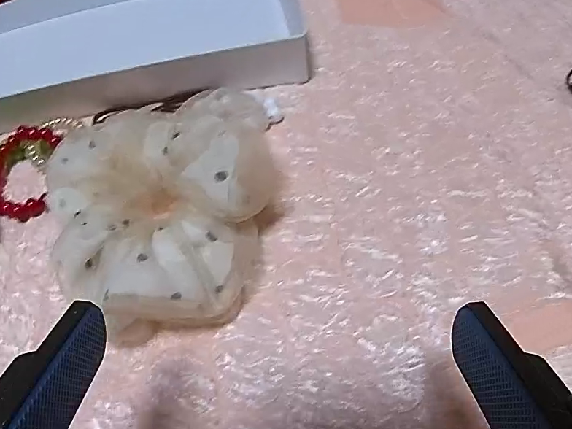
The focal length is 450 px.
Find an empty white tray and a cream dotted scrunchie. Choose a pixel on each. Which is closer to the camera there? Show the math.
Empty white tray: at (195, 74), depth: about 26.9 cm
Cream dotted scrunchie: at (159, 213), depth: about 18.1 cm
Comparison: 18.1 < 26.9
Closer to the camera: cream dotted scrunchie
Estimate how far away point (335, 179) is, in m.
0.222
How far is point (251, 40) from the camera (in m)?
0.330
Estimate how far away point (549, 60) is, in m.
0.289
